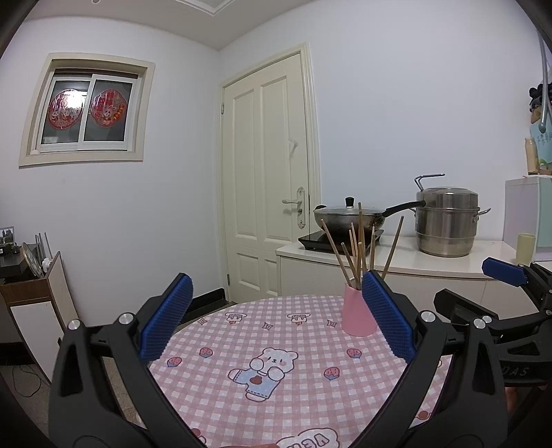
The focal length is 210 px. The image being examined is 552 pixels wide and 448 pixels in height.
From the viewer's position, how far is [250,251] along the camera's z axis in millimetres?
1646

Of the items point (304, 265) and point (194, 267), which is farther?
point (194, 267)

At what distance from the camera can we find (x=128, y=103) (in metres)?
1.21

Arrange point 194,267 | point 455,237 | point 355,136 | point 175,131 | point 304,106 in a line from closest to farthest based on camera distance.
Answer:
point 455,237, point 355,136, point 304,106, point 175,131, point 194,267

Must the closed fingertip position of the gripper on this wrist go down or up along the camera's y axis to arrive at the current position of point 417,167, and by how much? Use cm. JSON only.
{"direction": "up", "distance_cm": 26.0}

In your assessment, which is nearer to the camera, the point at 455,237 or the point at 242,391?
the point at 242,391

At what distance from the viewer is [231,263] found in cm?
181.3

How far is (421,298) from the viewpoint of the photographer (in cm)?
50.2

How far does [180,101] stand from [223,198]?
94.5 centimetres

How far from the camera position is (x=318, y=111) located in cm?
118.8

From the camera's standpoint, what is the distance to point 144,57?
1.15 metres

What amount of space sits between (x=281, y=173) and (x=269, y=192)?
0.532 feet

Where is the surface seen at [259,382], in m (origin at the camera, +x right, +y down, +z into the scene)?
(-0.028, 0.268, 0.257)

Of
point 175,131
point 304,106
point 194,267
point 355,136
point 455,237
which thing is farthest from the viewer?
point 194,267

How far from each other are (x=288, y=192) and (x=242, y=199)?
445mm

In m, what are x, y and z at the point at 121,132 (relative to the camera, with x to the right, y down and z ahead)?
(-1.182, -0.607, 1.212)

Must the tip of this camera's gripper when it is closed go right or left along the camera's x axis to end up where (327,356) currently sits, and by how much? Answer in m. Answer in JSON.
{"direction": "right", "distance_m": 0.091}

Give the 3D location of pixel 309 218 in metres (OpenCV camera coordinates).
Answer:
(0.191, 0.035, 1.294)

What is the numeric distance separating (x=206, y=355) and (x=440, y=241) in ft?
2.51

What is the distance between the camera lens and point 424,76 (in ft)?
2.50

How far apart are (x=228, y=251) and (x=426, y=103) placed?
5.986 ft

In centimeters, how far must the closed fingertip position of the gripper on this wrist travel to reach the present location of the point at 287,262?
69.1

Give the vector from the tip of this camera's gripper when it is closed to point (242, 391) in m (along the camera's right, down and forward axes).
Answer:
(-0.054, 0.236, 0.104)

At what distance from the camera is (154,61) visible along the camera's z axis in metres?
1.23

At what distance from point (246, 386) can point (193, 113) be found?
74.66 inches

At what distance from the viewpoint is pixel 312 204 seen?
1273 millimetres

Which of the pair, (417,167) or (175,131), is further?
(175,131)
